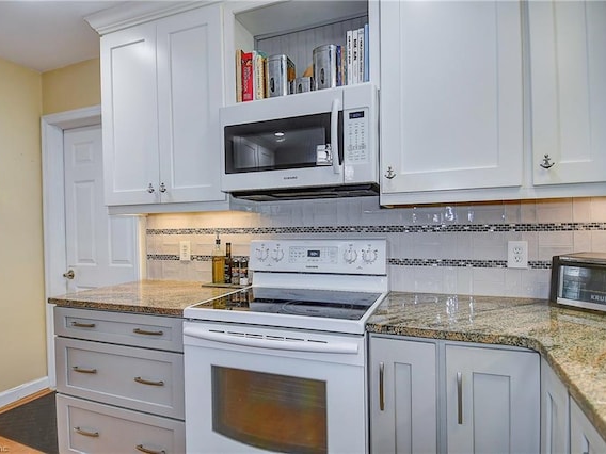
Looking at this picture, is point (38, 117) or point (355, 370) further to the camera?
point (38, 117)

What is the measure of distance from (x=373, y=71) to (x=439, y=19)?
0.31 m

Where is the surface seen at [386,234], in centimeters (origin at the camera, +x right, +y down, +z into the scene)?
(42, 4, 188)

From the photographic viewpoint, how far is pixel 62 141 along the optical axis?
117 inches

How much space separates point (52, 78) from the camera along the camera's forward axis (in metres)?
2.90

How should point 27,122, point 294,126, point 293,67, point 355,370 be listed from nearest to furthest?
point 355,370, point 294,126, point 293,67, point 27,122

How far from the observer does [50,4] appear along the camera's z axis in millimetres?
2037

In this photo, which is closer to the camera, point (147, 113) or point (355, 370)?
point (355, 370)

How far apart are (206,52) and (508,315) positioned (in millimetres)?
1772

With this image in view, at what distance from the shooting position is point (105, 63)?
2131mm

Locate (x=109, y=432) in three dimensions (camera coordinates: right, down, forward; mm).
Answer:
(-904, 960, 1801)

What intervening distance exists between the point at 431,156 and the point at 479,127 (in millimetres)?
200

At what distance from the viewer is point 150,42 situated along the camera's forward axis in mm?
2012

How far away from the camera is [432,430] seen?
4.06 ft

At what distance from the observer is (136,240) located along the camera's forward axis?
251cm

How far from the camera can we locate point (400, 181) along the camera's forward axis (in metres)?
1.54

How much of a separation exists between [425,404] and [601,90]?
122cm

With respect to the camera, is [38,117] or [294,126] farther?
[38,117]

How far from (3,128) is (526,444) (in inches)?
136

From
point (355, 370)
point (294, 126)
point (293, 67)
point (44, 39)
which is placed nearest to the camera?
point (355, 370)

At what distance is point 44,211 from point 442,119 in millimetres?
2888

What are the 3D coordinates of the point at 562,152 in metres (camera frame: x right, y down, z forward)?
(0.92, -0.26, 1.33)

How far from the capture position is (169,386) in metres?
1.64
